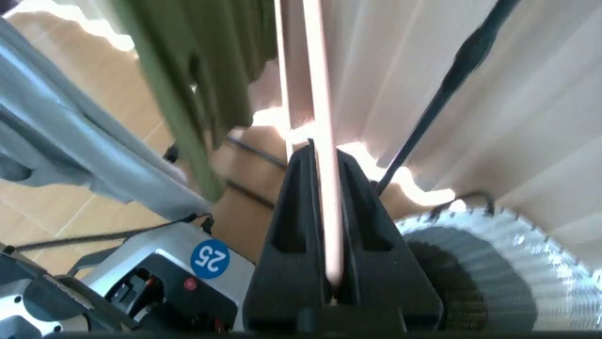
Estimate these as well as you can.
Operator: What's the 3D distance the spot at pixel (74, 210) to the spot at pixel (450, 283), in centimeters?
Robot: 129.0 centimeters
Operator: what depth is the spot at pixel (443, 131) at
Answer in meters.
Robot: 0.909 meters
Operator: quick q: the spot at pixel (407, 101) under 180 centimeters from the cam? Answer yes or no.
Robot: yes
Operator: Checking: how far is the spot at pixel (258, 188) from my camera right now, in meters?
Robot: 1.116 meters
